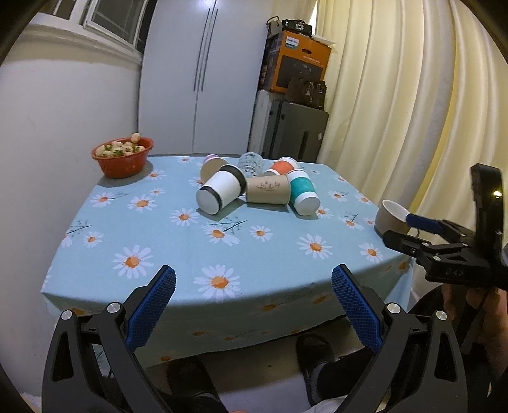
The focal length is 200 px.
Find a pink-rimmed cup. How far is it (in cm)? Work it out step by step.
Location: (211, 165)
Endpoints: (200, 175), (221, 157)
Size in the image = √((221 - 200)² + (175 - 157)²) = 28 px
Physical size ≈ 6.3 cm
Depth = focal length × physical size / size in the image = 200 × 6.3 / 28 = 45.0 cm
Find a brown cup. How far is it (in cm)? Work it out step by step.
Location: (268, 189)
Endpoints: (245, 189), (290, 189)
Size in the image = 290 - 245 = 45 px
Physical size ≈ 9.1 cm
Depth = focal length × physical size / size in the image = 200 × 9.1 / 45 = 40.4 cm
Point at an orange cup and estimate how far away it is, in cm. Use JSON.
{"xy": [283, 167], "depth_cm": 48.2}
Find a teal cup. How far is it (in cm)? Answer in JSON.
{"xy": [303, 192], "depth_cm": 39.9}
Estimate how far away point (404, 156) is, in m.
0.75
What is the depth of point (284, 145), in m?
1.33
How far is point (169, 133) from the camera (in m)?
1.49
